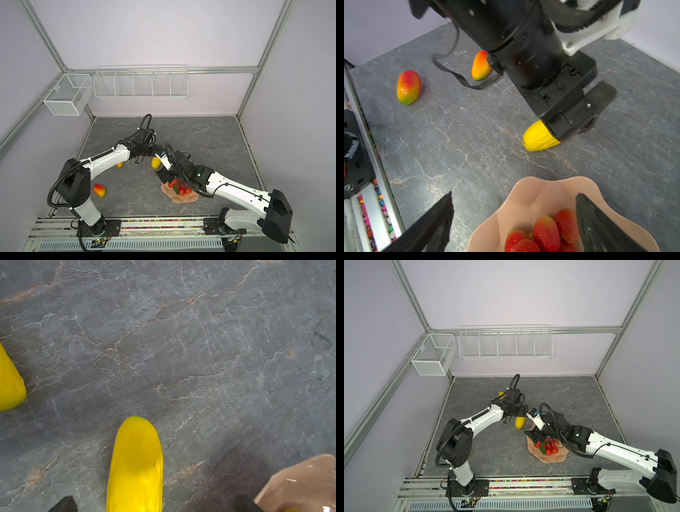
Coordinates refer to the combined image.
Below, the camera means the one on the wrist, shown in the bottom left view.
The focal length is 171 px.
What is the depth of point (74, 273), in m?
0.199
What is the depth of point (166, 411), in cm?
20.9
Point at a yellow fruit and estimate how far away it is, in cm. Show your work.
Location: (134, 488)
Opposite edges: (107, 488), (162, 491)
Span in pixels = √((162 - 107)² + (491 - 488)²) = 55 px
Physical span ≈ 5.0 cm
Depth = focal length · physical span / span in pixels = 171 · 5.0 / 55 = 15.5 cm
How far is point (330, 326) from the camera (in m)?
0.301
